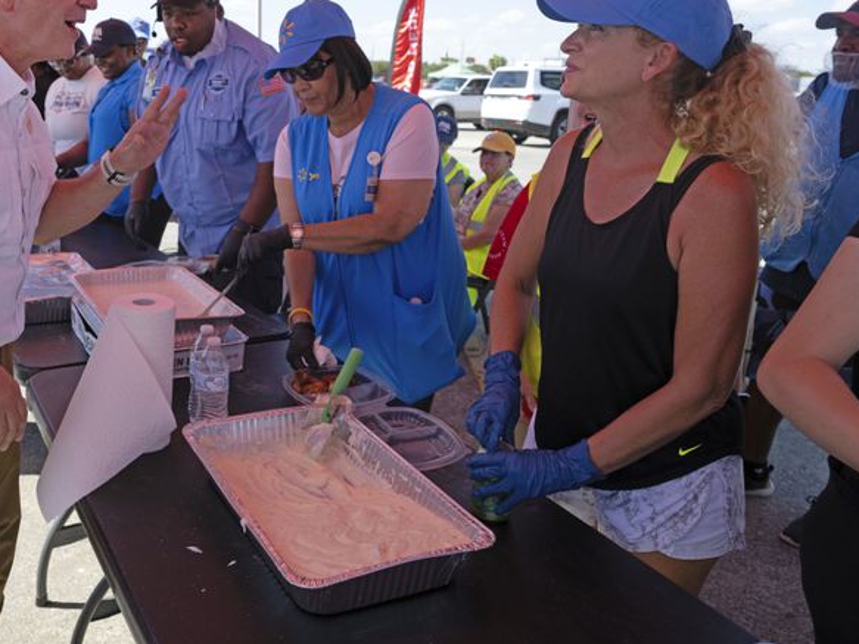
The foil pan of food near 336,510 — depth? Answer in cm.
146.2 centimetres.
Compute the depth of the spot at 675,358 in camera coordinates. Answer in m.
1.545 metres.
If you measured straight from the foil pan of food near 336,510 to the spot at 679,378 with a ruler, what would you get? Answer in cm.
58.2 centimetres.
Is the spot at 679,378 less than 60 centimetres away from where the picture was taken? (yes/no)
No.
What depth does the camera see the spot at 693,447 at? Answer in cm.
159.3 centimetres.
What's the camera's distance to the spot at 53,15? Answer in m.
1.738 metres.
